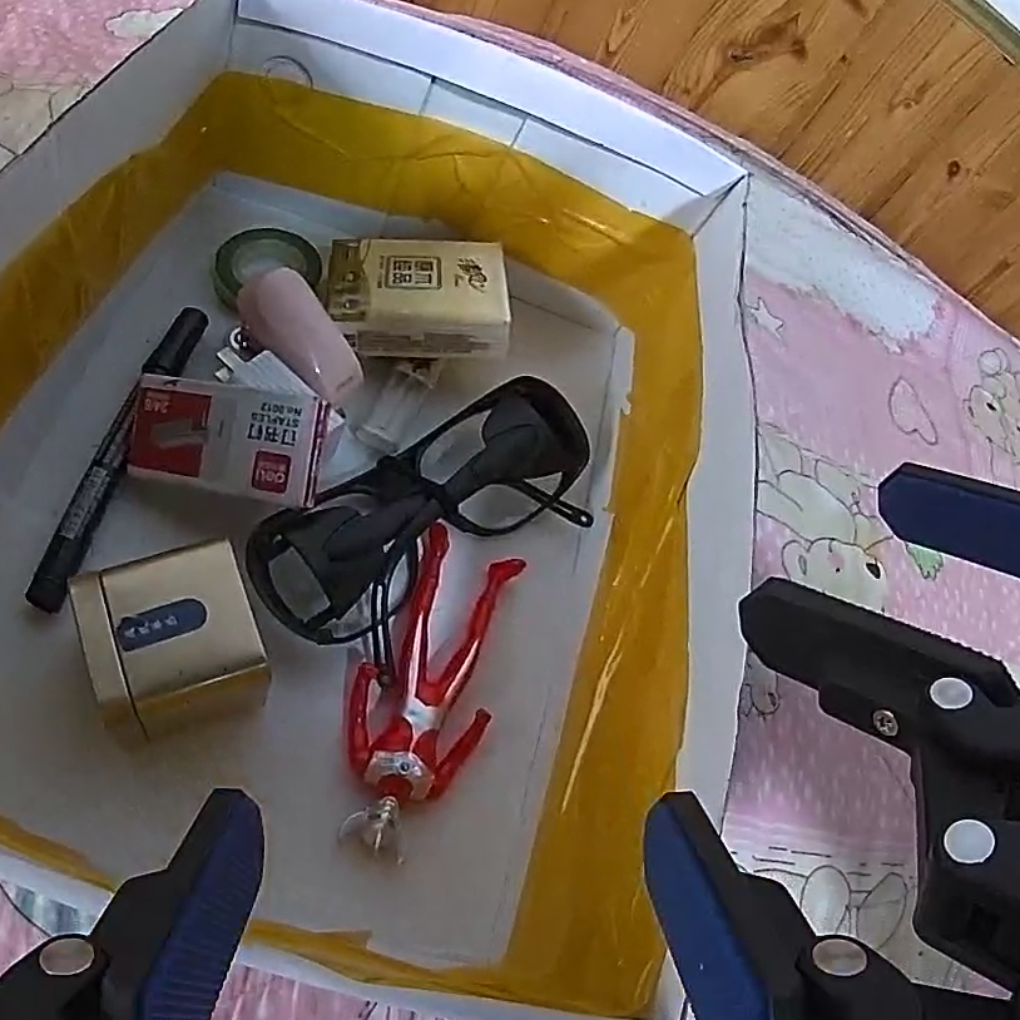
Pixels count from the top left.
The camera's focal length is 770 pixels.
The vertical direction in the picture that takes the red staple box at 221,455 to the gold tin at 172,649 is down.
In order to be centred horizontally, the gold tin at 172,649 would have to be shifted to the right.
